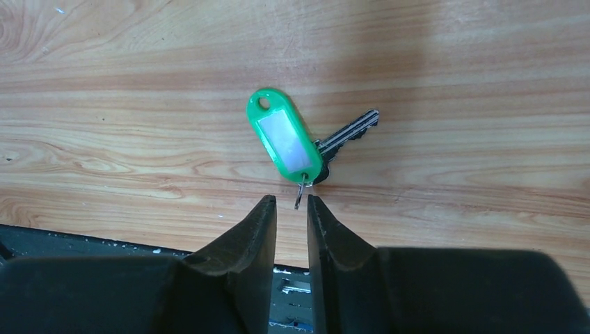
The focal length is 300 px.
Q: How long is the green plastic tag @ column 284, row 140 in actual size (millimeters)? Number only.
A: 49
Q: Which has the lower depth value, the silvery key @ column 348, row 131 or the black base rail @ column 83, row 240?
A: silvery key
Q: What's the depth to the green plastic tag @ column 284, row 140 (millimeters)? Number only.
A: 135
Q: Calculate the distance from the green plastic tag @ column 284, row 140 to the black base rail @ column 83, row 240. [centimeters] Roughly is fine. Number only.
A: 22
